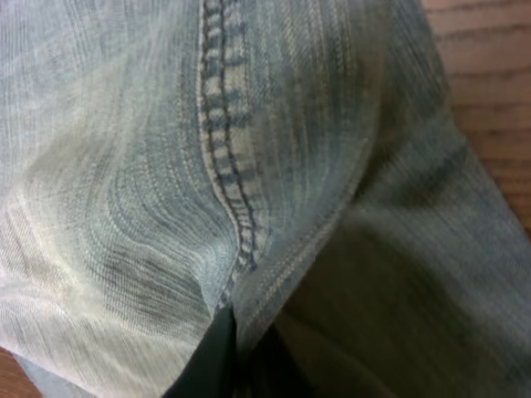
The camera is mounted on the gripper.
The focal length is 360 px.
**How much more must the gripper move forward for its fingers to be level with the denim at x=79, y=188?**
64 millimeters

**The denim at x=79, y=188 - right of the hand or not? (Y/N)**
N

